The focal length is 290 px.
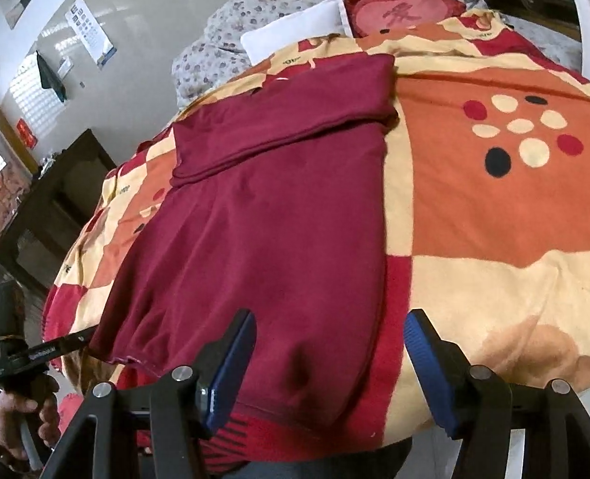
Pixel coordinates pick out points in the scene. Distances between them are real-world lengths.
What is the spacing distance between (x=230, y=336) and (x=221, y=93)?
0.704 metres

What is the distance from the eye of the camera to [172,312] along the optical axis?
0.828ft

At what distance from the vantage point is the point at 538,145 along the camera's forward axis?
195mm

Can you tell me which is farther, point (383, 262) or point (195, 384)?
point (383, 262)

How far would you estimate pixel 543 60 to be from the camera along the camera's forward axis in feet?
0.894

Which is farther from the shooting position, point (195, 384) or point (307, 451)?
point (307, 451)

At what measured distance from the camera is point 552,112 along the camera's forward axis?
200mm

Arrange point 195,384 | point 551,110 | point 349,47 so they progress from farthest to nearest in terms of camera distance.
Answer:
point 349,47, point 551,110, point 195,384

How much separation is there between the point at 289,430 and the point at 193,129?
20.89 inches

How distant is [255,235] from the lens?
0.913 feet

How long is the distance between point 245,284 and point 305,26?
0.993 metres

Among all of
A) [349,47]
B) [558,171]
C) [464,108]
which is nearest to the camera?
[558,171]

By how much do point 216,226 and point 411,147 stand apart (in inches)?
9.15

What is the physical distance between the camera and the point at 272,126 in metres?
0.405

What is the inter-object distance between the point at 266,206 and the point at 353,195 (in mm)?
96

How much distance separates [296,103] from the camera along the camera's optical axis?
404mm

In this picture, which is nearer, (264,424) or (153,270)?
(264,424)

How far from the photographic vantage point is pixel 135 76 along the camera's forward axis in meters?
1.328

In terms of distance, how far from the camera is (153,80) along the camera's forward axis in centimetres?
135.6

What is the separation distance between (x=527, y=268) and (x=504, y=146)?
137 mm

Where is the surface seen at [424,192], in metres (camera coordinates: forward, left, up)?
(0.238, -0.114, 0.042)

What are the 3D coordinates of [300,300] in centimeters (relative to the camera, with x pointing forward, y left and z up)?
(20.4, -0.4, -4.3)

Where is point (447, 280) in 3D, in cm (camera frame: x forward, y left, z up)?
(17.6, -10.2, -2.8)
